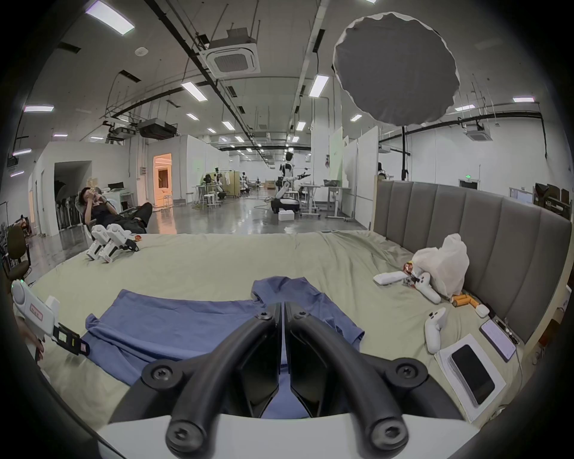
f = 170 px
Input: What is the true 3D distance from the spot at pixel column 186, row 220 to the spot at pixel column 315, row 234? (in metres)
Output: 3.88 m
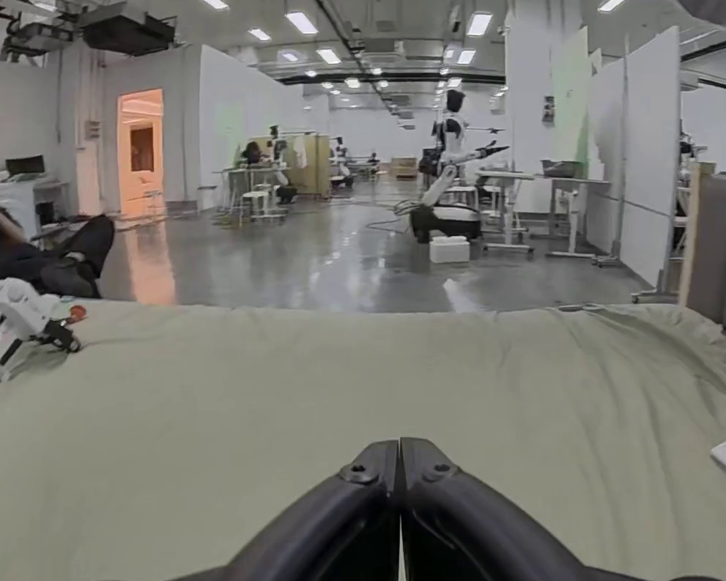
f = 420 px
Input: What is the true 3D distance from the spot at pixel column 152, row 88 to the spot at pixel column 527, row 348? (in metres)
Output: 7.75 m
